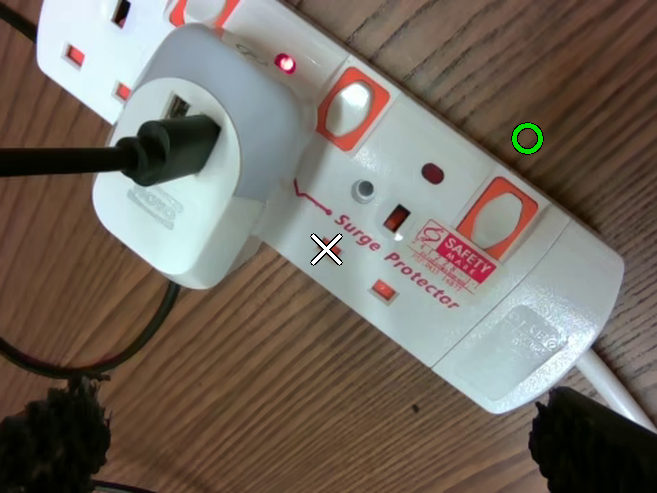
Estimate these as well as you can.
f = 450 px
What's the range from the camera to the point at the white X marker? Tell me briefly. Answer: It's 14.4 centimeters away.
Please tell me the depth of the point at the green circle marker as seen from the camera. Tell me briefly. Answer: Depth: 14.1 centimeters.
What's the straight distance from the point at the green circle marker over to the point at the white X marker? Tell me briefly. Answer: I get 7.4 centimeters.
